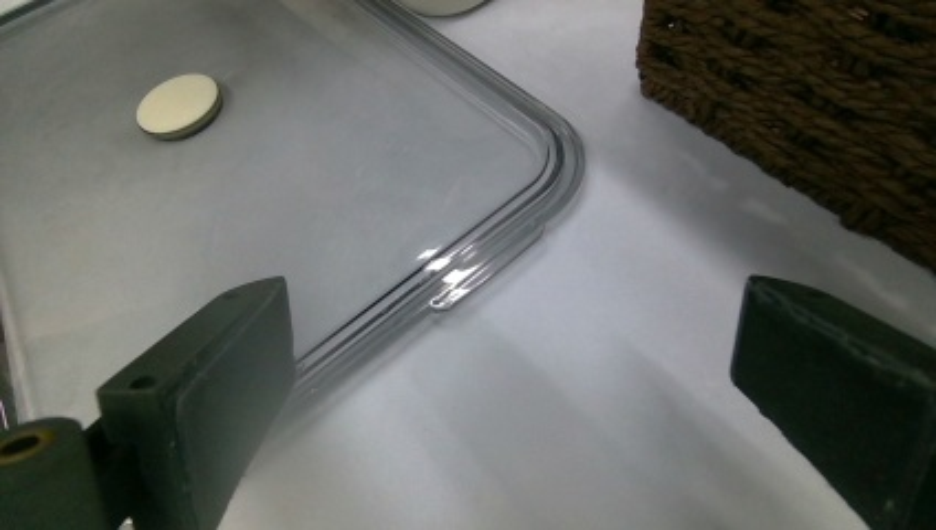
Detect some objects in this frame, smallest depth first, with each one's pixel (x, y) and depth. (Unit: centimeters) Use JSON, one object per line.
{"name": "brown wicker basket", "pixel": [835, 100], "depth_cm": 11.9}
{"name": "clear plastic tray", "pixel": [358, 157], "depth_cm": 17.5}
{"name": "white round disc", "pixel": [179, 107], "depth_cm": 19.9}

